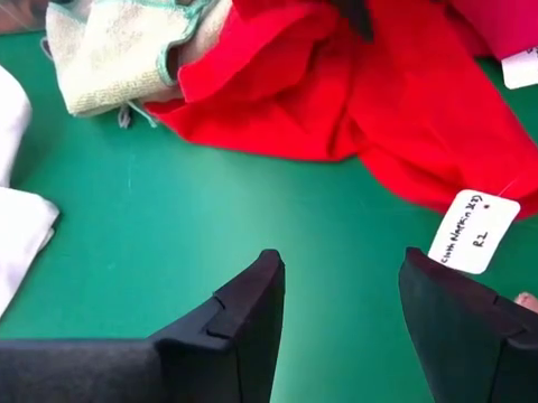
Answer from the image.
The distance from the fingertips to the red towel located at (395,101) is 163 mm.
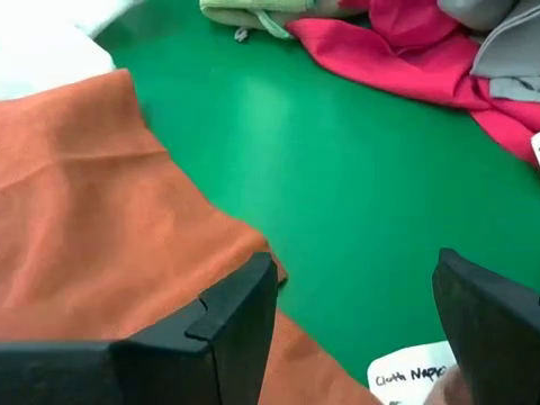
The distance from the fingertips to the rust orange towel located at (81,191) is 148 mm.
